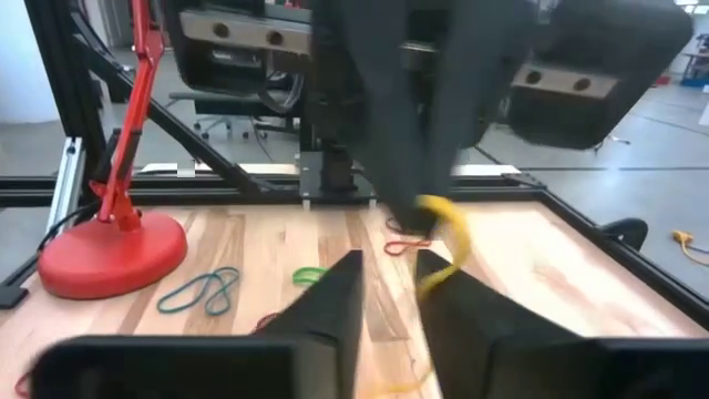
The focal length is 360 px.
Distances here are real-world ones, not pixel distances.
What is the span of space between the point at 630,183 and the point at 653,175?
1.297 feet

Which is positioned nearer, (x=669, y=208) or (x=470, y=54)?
(x=470, y=54)

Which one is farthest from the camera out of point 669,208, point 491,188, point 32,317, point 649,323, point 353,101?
point 669,208

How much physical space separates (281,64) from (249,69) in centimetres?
1.7

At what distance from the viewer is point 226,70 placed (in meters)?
0.15

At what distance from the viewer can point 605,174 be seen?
10.576 ft

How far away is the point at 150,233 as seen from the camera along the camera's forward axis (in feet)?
1.43

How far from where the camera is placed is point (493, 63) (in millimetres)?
112

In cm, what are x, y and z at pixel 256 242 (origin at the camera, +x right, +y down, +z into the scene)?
(-13.3, 5.4, 48.0)

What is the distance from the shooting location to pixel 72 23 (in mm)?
439

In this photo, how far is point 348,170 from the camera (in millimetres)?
584

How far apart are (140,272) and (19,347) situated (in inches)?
4.24

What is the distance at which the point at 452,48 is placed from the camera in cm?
11.0

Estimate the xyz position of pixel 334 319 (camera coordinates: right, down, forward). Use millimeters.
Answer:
(-4, 21, 64)

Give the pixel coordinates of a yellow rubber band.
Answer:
(445, 226)

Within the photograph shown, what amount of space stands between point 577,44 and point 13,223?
0.66 m

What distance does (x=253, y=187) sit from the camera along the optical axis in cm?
57.0

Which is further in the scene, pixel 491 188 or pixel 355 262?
pixel 491 188
